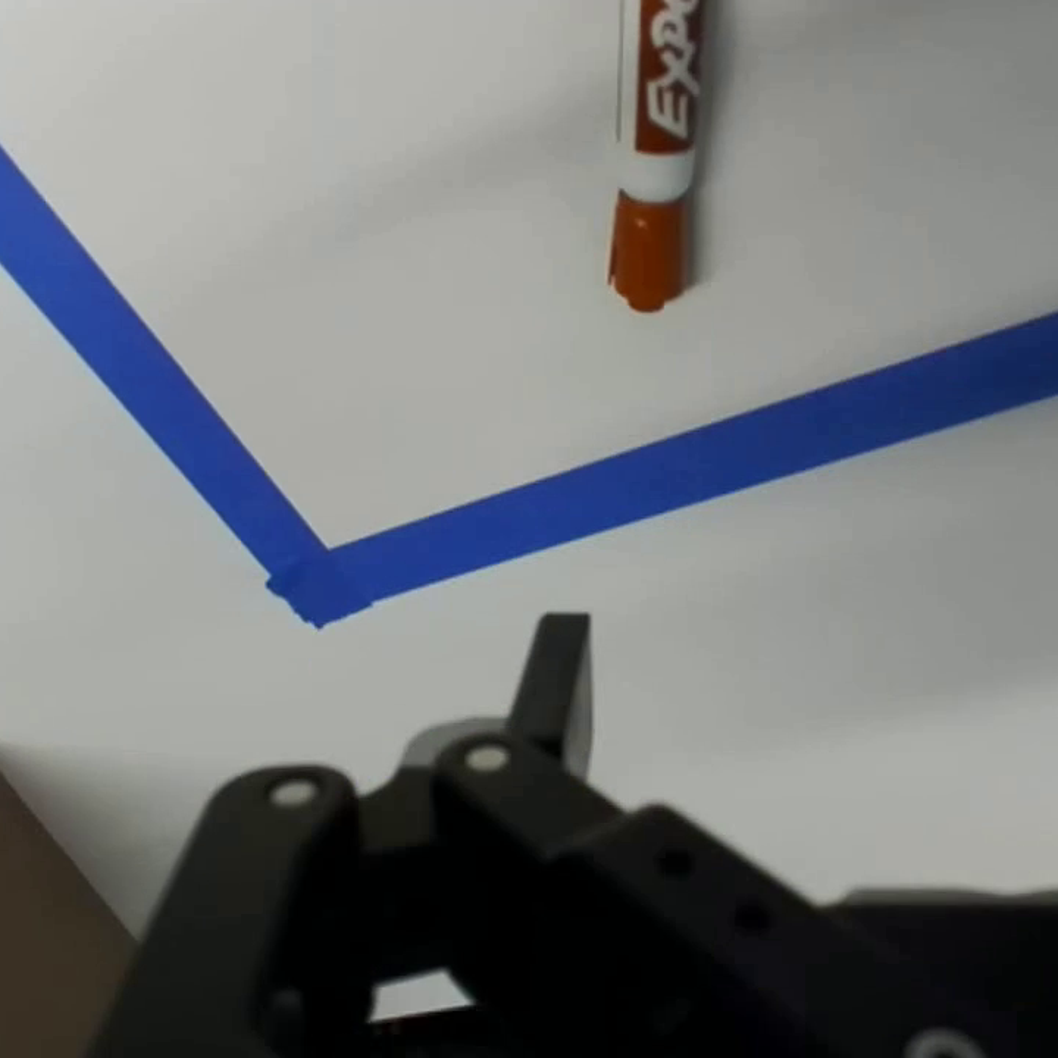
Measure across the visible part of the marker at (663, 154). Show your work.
Physical span ≈ 1.6 cm
Edges: (619, 153), (694, 156)
Span in the image = √((694 - 619)² + (156 - 153)²) = 75 px
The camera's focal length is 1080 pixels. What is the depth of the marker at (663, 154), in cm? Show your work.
Distance = focal length · physical span / span in the image = 1080 · 1.6 / 75 = 23.0 cm
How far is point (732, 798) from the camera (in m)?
0.40
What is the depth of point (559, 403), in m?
0.29
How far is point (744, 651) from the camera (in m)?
0.35
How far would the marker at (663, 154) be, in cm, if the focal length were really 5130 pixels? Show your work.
Distance = focal length · physical span / span in the image = 5130 · 1.6 / 75 = 109.4 cm
